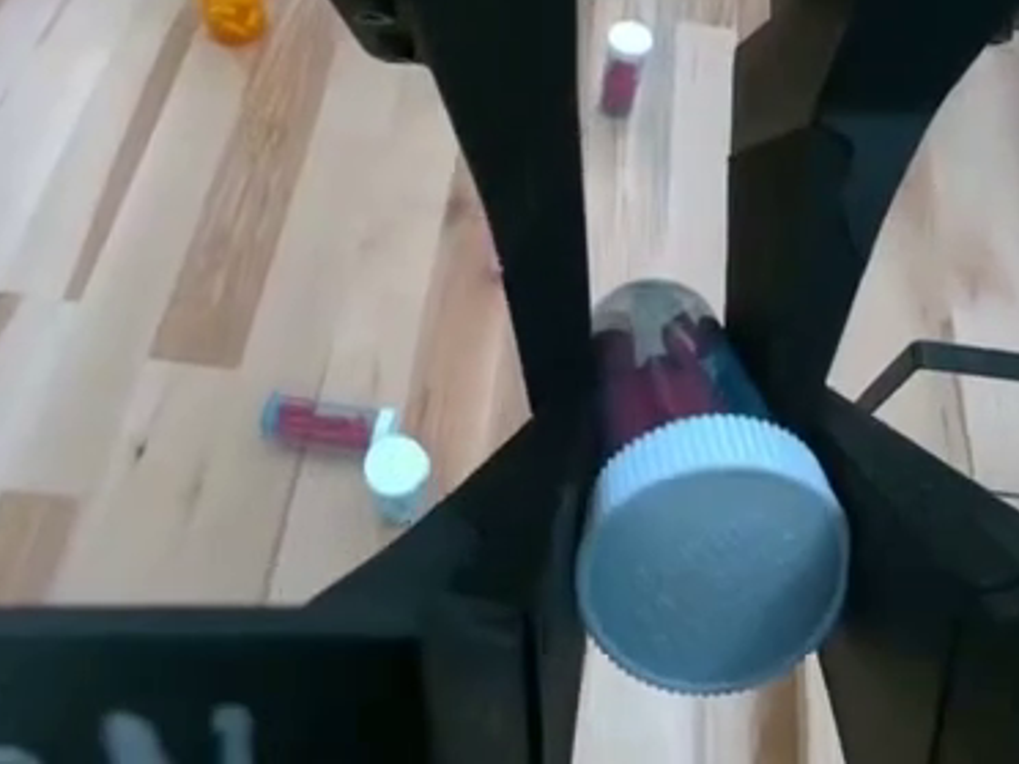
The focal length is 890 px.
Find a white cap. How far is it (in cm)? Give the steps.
Position in the image: (710, 573)
Edge pixels: (712, 417), (712, 691)
Size in pixels = 691 - 417 = 274 px
Physical size ≈ 2.6 cm
Depth = focal length · physical size / size in pixels = 890 · 2.6 / 274 = 8.4 cm
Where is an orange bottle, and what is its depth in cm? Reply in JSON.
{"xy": [236, 9], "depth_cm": 54.2}
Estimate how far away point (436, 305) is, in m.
0.490
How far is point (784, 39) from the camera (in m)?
0.126
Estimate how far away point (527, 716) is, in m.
0.070
